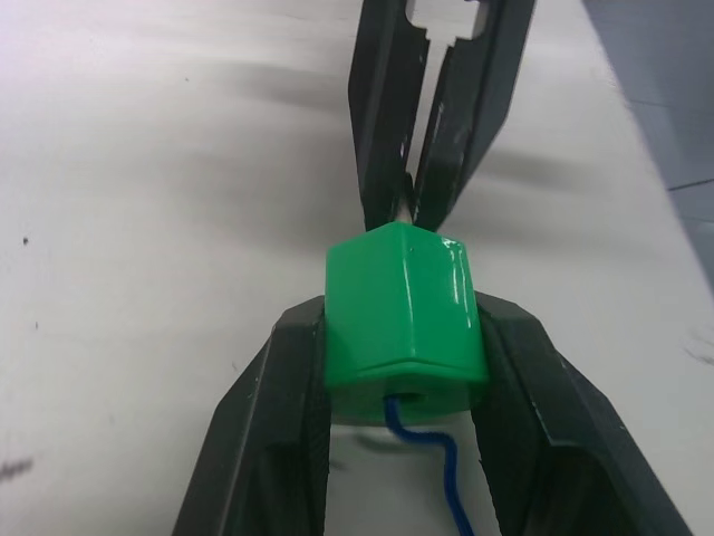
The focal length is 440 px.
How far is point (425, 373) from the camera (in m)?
0.068
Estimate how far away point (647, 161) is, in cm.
15.0
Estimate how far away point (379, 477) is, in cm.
8.6
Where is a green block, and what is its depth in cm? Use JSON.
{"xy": [403, 335], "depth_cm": 7.0}
